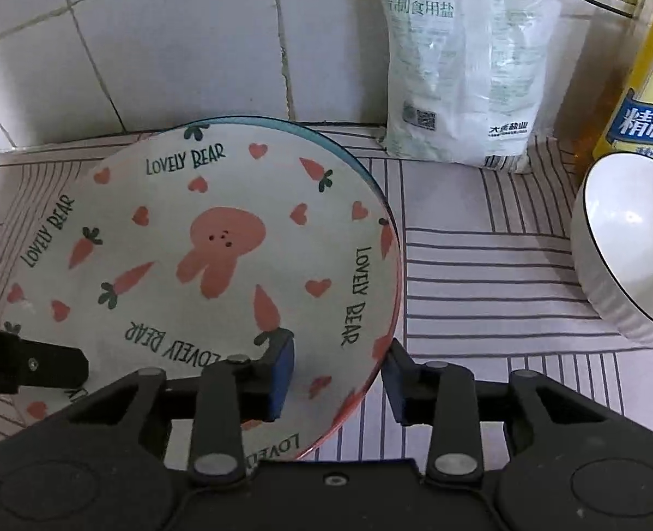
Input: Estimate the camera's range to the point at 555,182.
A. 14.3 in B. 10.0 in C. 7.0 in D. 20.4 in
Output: B.
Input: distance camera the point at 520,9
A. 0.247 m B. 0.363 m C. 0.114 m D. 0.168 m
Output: D.
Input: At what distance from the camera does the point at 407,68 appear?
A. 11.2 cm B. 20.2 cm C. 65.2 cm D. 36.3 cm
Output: B.
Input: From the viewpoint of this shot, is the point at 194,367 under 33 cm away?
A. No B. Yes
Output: B.
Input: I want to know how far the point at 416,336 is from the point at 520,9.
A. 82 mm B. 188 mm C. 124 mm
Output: B.
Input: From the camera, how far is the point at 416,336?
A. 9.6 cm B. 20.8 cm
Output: B.
